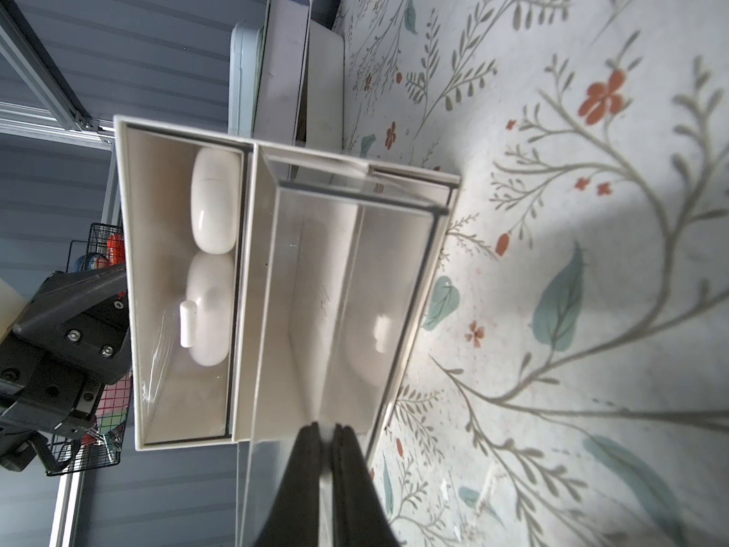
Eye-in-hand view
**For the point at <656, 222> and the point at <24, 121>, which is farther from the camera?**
the point at <24, 121>

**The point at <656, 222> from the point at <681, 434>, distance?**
0.047 m

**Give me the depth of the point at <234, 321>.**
0.150 m

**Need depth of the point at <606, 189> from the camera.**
0.098 m

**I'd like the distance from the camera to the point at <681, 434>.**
0.081 m

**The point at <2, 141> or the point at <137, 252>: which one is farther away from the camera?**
the point at <2, 141>

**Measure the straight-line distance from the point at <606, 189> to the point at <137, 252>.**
0.165 m

